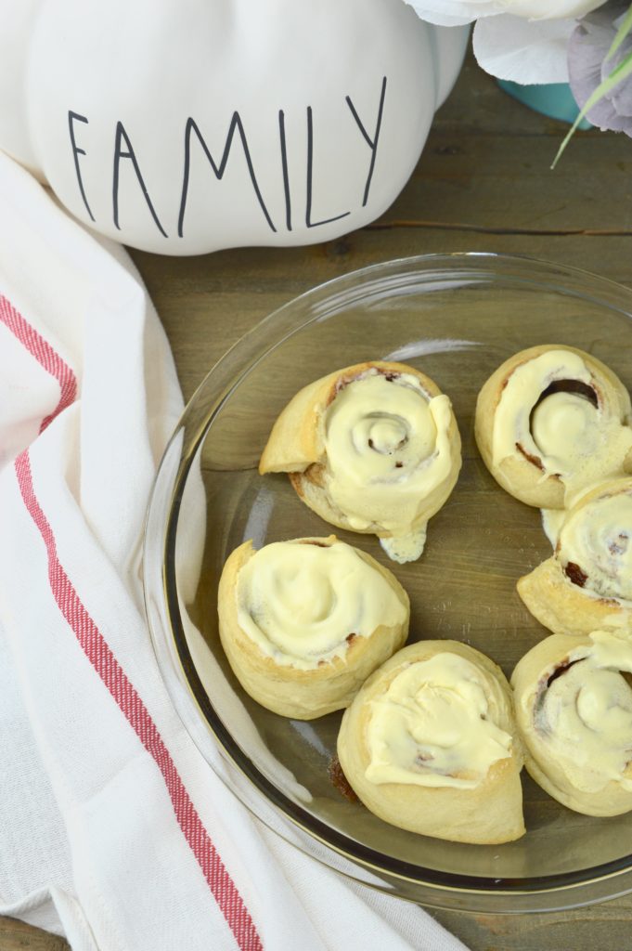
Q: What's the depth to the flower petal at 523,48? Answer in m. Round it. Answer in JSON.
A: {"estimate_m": 0.47}
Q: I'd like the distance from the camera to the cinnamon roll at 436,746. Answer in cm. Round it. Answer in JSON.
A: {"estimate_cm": 50}
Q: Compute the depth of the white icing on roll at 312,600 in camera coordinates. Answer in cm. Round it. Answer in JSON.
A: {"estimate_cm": 51}
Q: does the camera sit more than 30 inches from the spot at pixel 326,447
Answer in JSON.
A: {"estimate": false}
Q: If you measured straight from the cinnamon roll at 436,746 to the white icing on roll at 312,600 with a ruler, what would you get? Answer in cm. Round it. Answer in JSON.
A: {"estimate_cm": 7}
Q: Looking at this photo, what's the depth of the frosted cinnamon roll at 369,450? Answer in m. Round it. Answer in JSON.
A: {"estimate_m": 0.53}
